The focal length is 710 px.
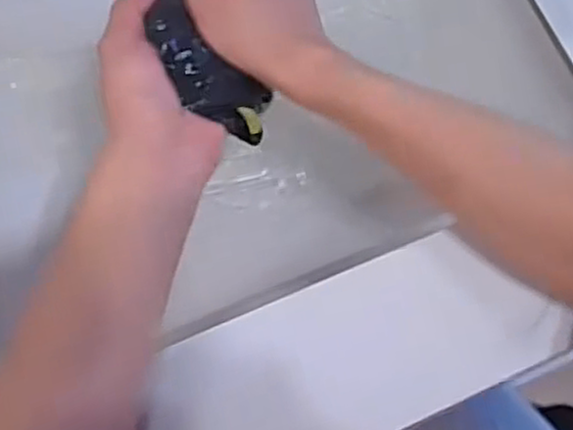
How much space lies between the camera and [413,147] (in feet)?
1.350

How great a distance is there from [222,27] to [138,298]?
0.548 ft

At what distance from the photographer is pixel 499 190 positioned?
0.386 meters

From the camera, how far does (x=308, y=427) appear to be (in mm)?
413

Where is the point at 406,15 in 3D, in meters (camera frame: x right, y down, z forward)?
(0.102, -0.171, 0.590)

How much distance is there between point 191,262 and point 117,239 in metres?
0.165

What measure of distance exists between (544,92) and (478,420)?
0.308 metres

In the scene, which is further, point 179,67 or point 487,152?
point 179,67

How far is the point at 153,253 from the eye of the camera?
0.420 m

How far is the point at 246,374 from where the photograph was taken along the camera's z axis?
41.9cm

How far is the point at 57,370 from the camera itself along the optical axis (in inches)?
15.13

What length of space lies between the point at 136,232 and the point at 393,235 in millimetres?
198

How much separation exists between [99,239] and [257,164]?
209mm

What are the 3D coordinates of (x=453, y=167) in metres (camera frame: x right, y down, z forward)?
(0.096, -0.027, 0.401)

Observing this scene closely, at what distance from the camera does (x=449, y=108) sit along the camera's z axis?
0.398 metres

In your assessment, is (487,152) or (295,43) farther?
(295,43)

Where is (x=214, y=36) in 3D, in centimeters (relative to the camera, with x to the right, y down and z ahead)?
(-4.3, -11.2, 45.2)

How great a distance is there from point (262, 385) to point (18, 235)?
0.290 m

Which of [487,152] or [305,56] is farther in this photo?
[305,56]

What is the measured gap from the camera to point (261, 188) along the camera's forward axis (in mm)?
586

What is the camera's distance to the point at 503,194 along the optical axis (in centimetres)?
38.5
